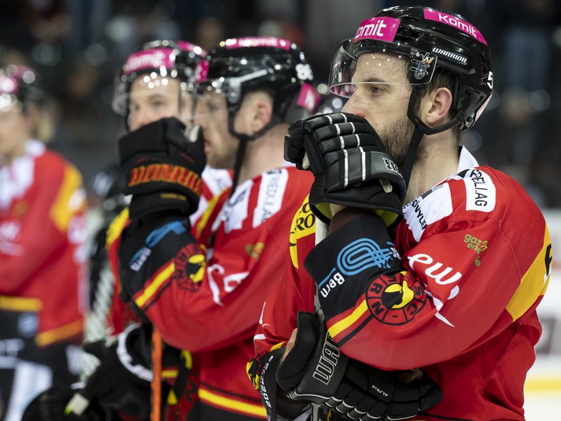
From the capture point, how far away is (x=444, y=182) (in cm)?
303

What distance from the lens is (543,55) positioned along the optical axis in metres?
12.1

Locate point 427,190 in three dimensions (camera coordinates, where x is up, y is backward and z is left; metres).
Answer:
(0.03, -3.11, -0.26)

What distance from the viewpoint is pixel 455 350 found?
9.05 feet

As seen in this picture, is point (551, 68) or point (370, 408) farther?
point (551, 68)

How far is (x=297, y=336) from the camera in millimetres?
2861

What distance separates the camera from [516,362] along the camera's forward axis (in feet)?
9.84

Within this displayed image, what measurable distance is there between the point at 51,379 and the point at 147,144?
4483 millimetres

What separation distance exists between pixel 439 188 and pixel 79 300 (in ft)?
19.7

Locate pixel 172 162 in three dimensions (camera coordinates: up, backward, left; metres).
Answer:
(0.11, -4.10, 0.25)

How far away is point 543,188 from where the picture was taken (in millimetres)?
11183

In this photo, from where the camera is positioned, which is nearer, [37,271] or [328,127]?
[328,127]

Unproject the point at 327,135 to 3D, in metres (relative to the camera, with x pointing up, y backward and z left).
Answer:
(0.12, -2.85, -0.08)

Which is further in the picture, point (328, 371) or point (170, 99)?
point (170, 99)

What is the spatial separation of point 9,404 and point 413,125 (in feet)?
17.7

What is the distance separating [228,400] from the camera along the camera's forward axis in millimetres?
3935

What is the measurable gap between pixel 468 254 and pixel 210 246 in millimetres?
1624

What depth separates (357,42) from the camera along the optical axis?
3.28m

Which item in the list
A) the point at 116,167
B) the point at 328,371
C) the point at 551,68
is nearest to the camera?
the point at 328,371

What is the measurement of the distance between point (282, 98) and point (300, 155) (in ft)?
4.64

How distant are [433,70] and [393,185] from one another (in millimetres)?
283

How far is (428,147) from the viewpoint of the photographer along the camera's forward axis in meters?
3.19

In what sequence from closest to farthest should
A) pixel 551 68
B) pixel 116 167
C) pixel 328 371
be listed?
pixel 328 371 < pixel 116 167 < pixel 551 68
